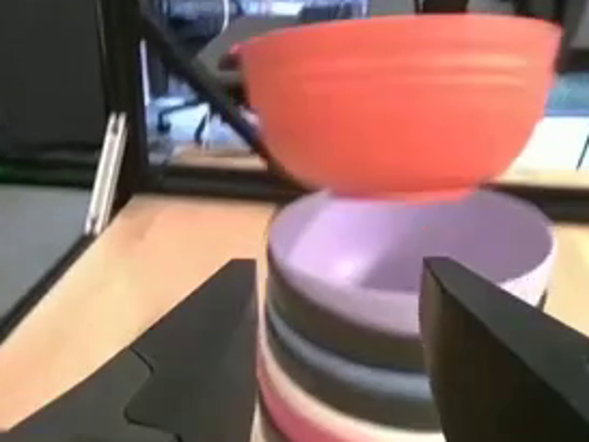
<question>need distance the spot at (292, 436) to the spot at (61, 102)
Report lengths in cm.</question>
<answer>319.6 cm</answer>
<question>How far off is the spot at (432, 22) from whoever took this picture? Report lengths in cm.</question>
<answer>23.9 cm</answer>
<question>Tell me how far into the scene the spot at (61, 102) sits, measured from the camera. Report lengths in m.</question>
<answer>3.295 m</answer>
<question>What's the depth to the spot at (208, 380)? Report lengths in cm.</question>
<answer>6.9 cm</answer>
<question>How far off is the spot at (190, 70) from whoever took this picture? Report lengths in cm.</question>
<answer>83.6 cm</answer>
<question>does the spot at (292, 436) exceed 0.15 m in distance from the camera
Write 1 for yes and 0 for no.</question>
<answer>1</answer>
